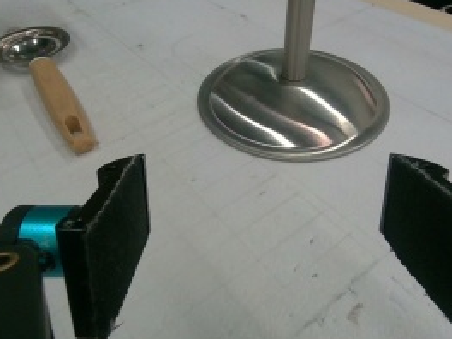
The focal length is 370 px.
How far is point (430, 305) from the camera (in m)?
0.17
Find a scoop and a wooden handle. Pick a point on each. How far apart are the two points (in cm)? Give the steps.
Scoop: pixel (24, 50), depth ~ 35.7 cm
Wooden handle: pixel (60, 100), depth ~ 27.5 cm
Gap across the image ~ 9.5 cm
Depth gap = 35.7 - 27.5 = 8.2 cm
Distance = sqrt(gap across the image**2 + depth gap**2) = sqrt(9.5**2 + 8.2**2) = 12.5 cm
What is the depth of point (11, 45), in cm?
36.1
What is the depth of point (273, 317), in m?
0.17
